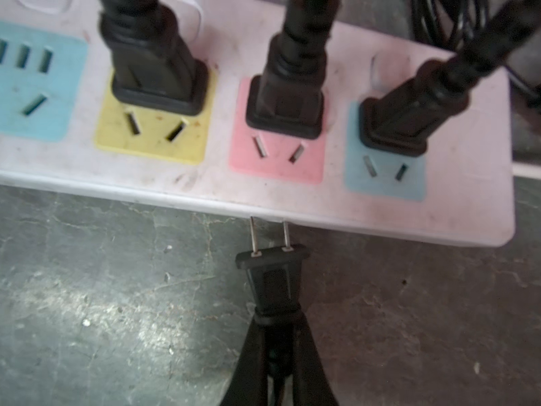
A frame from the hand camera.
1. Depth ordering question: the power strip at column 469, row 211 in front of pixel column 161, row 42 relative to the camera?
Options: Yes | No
No
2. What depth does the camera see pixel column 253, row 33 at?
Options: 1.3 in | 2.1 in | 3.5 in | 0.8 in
3.5 in
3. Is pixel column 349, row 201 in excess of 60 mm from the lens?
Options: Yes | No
Yes
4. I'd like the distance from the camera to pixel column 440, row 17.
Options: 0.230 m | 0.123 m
0.123 m
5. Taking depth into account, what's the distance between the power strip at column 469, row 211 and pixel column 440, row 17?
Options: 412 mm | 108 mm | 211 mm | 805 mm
108 mm
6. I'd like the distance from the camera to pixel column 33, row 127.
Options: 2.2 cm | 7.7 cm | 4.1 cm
7.7 cm
